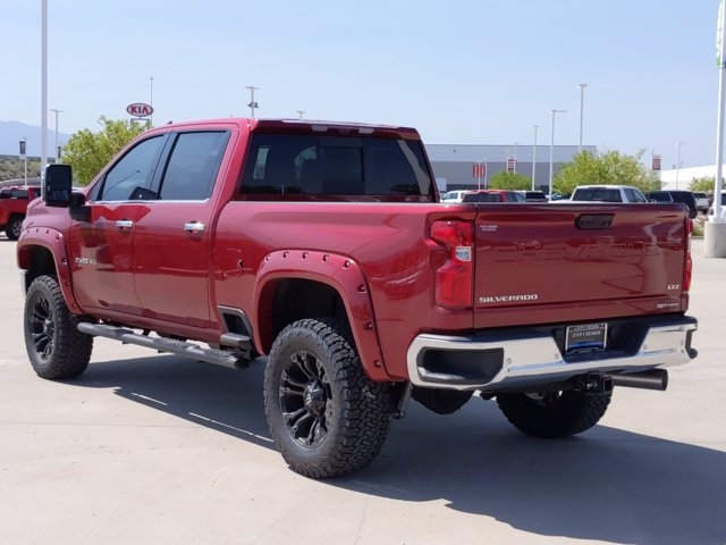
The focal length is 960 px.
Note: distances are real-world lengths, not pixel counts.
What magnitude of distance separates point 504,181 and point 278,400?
75314 mm

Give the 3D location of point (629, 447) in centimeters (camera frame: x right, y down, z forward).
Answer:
(176, 116, 632)

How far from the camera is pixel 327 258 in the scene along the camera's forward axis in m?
5.20

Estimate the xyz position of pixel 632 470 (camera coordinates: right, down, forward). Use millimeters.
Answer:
(1633, 1200, 5793)

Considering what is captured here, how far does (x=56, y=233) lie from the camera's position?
7.86 m

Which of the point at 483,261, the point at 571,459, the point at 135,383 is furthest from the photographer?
the point at 135,383

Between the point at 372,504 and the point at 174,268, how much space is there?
90.7 inches

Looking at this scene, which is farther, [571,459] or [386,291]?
[571,459]

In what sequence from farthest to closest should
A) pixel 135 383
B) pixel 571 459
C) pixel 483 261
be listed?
pixel 135 383 > pixel 571 459 > pixel 483 261

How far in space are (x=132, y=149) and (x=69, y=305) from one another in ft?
4.59

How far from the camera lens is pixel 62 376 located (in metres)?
8.07

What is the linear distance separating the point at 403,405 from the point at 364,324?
1.84 ft

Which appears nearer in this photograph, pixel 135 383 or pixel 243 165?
pixel 243 165

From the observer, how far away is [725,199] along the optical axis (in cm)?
5388

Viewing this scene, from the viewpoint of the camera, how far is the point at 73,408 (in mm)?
7164

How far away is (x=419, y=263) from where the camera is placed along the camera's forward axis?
4.71 m

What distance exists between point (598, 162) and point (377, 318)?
54761mm

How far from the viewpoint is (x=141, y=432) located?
652 cm

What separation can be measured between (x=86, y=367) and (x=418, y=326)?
4499mm

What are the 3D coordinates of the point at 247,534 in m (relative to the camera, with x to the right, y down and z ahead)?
(-0.56, 1.26, 4.62)

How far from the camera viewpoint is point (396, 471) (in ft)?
18.7

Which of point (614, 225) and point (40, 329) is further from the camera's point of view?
point (40, 329)

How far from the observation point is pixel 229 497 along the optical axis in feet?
16.9
